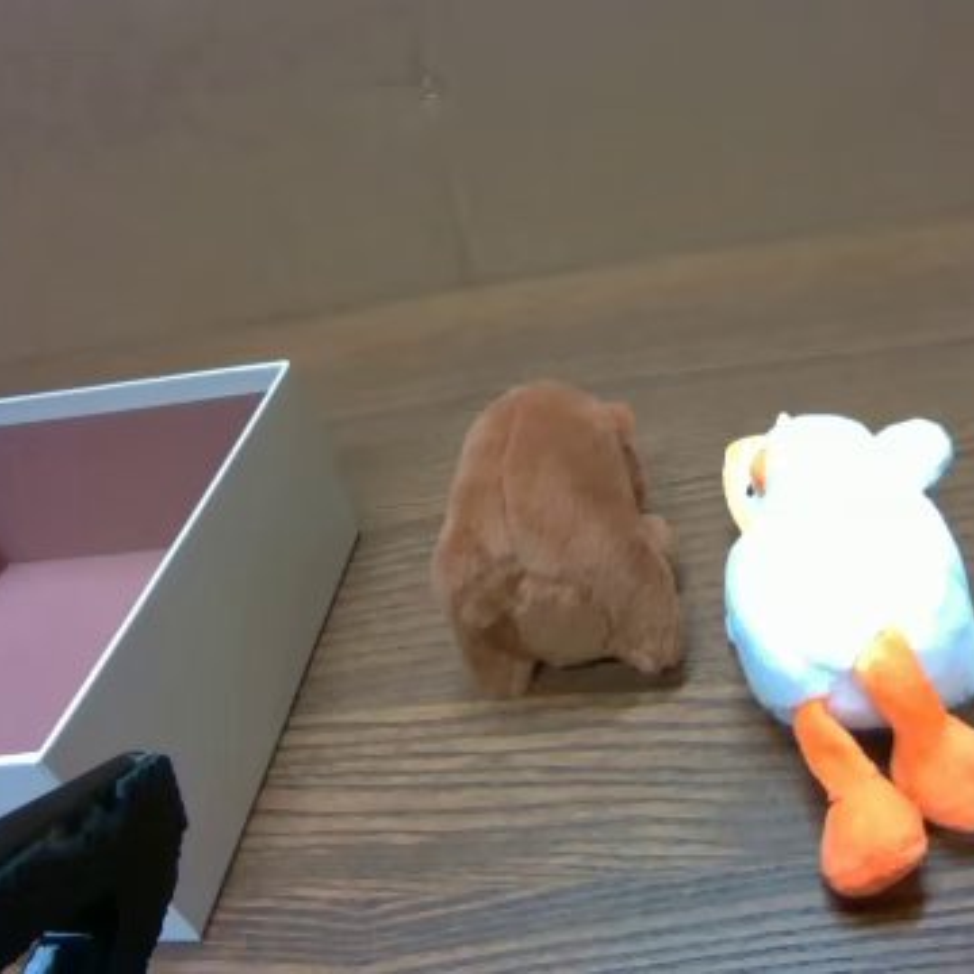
Along the direction of approach, how far does the brown plush located at column 553, row 580 lie ahead of the tips?
Answer: 16.9 cm
how far left-right is the brown plush located at column 553, row 580 relative to the hand
Answer: Left 1.1 cm
